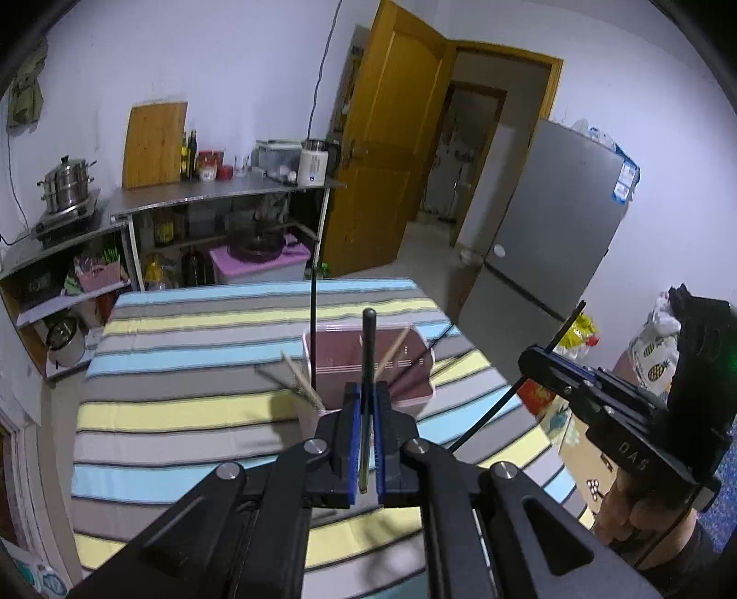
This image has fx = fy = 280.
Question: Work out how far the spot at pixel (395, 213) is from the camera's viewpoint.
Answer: Approximately 2.04 m.

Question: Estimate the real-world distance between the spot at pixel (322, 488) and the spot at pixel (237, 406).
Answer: It's about 0.34 m.

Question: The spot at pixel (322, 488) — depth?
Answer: 0.07 m, roughly.

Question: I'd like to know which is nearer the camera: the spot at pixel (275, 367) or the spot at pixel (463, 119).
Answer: The spot at pixel (275, 367) is closest.

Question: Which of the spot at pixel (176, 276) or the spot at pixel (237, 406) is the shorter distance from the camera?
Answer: Closer: the spot at pixel (237, 406)

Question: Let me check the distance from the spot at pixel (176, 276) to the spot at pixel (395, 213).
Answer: Just about 1.58 m.

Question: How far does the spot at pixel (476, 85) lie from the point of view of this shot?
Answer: Its depth is about 2.14 m.

